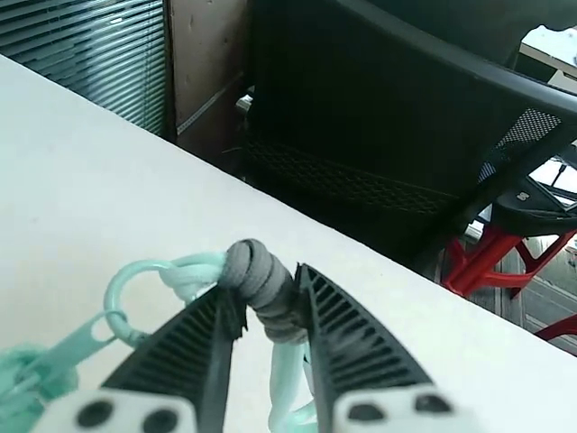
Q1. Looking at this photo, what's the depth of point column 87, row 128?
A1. About 0.450 meters

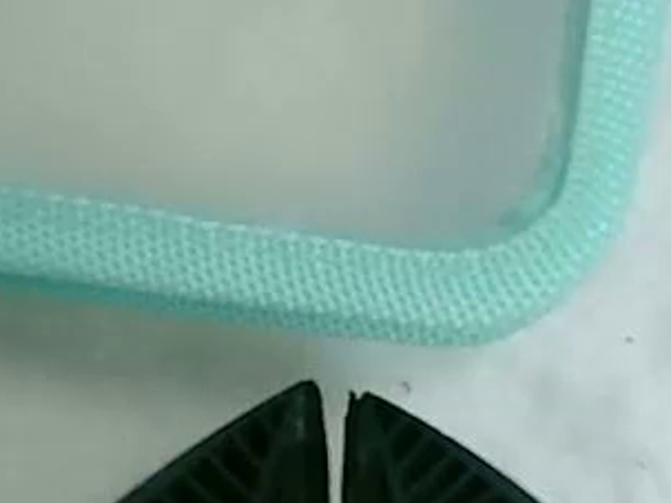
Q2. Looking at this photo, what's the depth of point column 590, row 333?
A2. About 0.172 meters

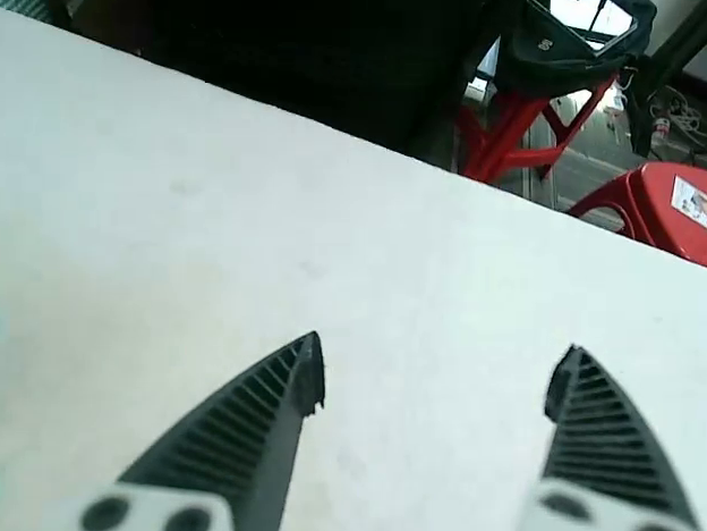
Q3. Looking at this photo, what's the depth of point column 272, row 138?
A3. About 0.451 meters

